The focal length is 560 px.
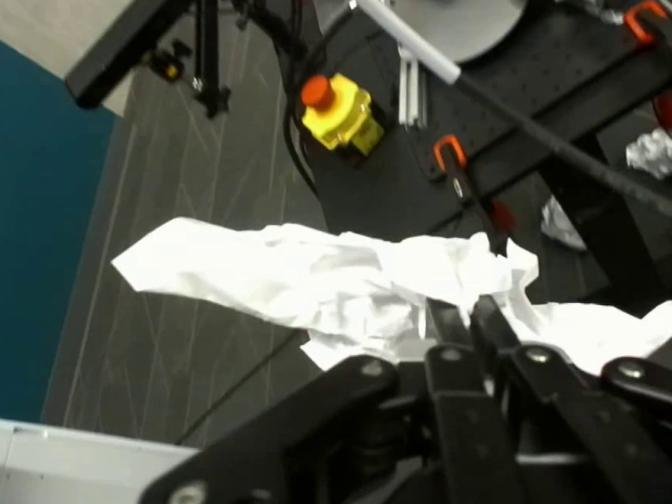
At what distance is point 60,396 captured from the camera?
2.341 meters

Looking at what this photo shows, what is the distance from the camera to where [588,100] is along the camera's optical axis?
55.2cm

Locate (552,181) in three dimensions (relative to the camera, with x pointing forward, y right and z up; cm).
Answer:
(71.8, 28.1, 9.1)

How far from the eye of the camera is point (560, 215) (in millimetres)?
1281

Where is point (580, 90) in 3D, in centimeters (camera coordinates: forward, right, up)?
(55.9, 24.8, 16.4)

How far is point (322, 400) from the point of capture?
109 mm

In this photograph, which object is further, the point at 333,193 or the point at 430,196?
the point at 333,193

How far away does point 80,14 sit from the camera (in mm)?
2821

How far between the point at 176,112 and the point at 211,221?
74.3 cm

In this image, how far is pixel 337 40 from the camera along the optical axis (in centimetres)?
80.5

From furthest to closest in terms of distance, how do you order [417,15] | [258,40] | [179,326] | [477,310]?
1. [258,40]
2. [179,326]
3. [417,15]
4. [477,310]

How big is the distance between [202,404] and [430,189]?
4.521 ft

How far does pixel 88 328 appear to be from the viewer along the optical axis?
2.396 m

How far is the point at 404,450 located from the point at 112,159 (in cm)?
294.2

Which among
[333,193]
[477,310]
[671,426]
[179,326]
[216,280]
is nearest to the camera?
[671,426]

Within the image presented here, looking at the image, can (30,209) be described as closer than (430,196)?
No

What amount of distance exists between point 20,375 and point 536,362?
2636 mm

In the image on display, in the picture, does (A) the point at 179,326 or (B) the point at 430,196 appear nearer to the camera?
(B) the point at 430,196

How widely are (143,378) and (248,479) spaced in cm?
209.5

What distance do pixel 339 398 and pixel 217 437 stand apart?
1719 millimetres

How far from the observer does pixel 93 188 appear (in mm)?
2764

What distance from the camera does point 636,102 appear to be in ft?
1.730

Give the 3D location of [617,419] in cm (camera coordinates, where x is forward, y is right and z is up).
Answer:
(9.5, 4.9, -2.9)
